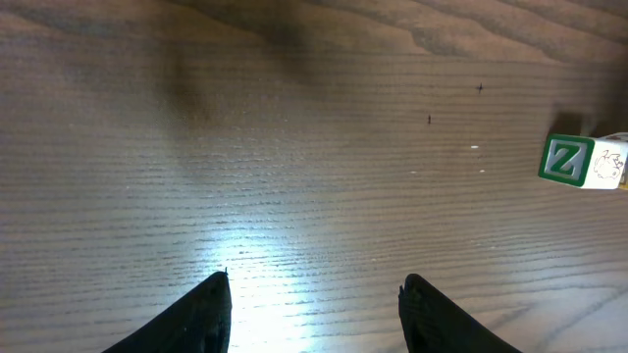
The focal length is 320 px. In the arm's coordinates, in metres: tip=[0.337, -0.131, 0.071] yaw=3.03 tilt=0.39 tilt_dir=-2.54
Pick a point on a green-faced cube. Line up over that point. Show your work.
Green-faced cube: at (583, 162)
Where the gripper would land: (270, 210)
Offset right in the picture ~ 0.185 m
Offset up in the picture ~ 0.024 m
Picture right, in the arm's axes = (cos(yaw), sin(yaw)) = (cos(3.03), sin(3.03)) = (-0.994, 0.111)
Picture up, in the arm's axes = (-sin(yaw), cos(yaw)) = (-0.111, -0.994)
Move = offset right * picture right + offset up * picture up = 0.185 * (-0.994, 0.111) + 0.024 * (-0.111, -0.994) = (-0.187, -0.003) m
Target = tip + move = (0.337, -0.131) + (-0.187, -0.003) = (0.150, -0.134) m
Distance to move = sqrt((-0.187)**2 + (-0.003)**2) = 0.187 m
Already lined up (within 0.02 m)? 0.187 >= 0.02, so no
